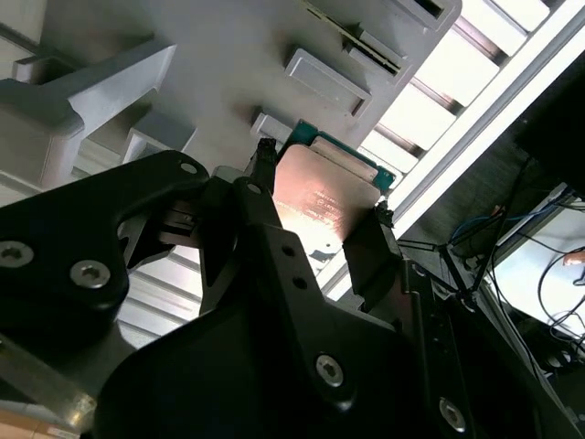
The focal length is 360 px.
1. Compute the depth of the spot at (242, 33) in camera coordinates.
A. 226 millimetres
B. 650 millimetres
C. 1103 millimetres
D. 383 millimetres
A
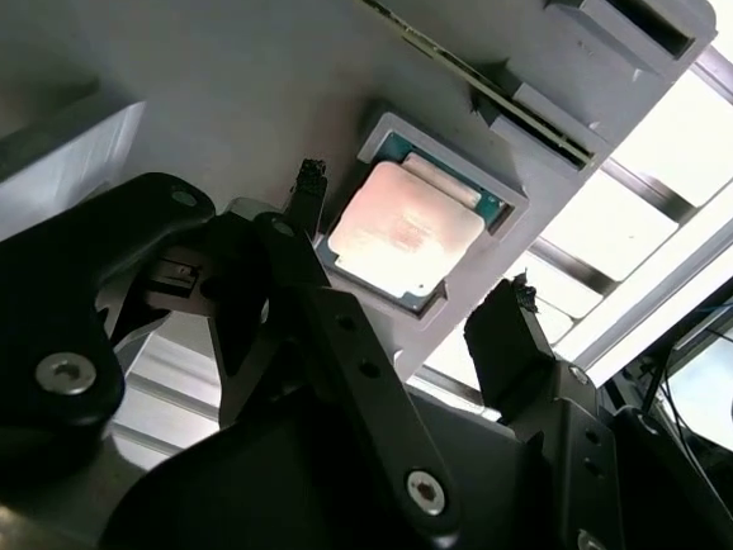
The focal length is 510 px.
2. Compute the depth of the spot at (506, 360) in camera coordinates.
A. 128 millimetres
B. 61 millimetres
A
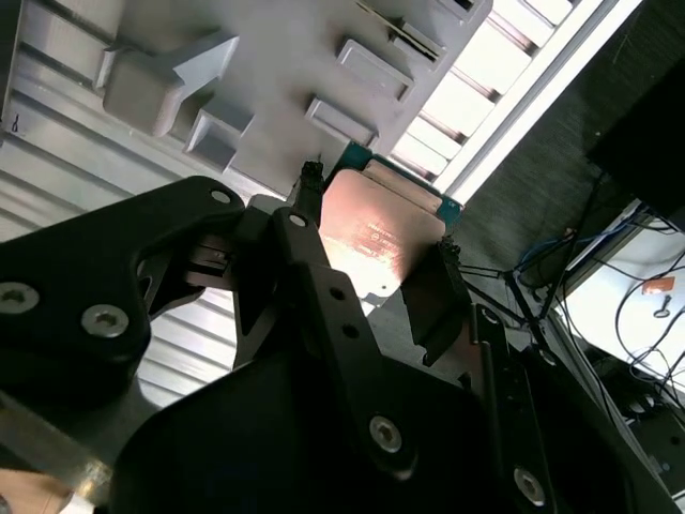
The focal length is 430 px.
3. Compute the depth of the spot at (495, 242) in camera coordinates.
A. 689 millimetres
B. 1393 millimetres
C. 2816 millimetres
B
